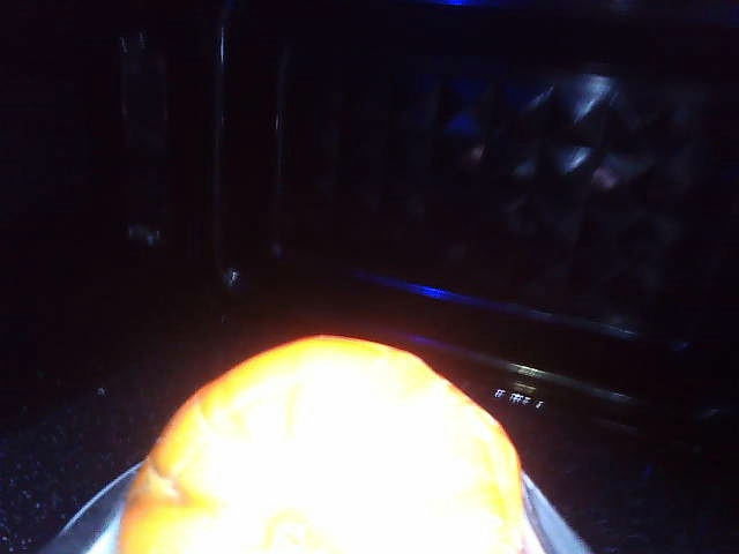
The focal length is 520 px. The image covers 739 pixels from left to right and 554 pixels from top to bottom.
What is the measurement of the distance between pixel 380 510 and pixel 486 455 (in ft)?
0.070

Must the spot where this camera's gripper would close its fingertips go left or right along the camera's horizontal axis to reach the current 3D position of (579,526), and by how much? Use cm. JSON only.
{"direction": "right", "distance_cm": 7.5}

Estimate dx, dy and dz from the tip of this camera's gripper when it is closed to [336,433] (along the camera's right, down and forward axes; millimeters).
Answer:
(3, -13, -15)

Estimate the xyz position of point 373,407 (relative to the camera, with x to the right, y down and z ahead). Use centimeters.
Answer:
(0.0, 2.1, 8.5)

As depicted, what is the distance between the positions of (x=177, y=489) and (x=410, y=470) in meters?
0.035

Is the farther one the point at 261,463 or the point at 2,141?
the point at 2,141

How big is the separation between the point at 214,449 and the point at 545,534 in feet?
0.175

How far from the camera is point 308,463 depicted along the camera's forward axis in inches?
3.09

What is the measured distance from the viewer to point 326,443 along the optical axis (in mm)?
80

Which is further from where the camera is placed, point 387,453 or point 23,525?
point 23,525

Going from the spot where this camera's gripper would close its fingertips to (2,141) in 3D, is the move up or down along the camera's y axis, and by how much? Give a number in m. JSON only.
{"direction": "up", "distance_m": 0.094}

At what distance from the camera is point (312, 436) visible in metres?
0.081

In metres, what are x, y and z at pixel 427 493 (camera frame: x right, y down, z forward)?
(0.007, 0.032, 0.076)

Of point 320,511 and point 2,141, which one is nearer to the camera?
point 320,511

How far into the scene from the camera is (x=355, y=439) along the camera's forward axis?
81 millimetres

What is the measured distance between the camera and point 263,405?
0.277 feet

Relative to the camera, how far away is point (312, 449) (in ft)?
0.261

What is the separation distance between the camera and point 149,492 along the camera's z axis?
7.9cm

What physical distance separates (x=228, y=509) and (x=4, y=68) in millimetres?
226

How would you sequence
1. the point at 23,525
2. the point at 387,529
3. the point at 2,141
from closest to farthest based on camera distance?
the point at 387,529, the point at 23,525, the point at 2,141

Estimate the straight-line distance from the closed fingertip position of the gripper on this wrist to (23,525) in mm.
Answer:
117

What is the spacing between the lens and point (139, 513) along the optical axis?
7.7 cm

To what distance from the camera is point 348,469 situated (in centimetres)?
7.8

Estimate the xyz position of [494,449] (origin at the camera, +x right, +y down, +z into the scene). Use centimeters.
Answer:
(2.0, 2.9, 8.8)

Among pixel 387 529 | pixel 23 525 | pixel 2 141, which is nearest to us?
pixel 387 529
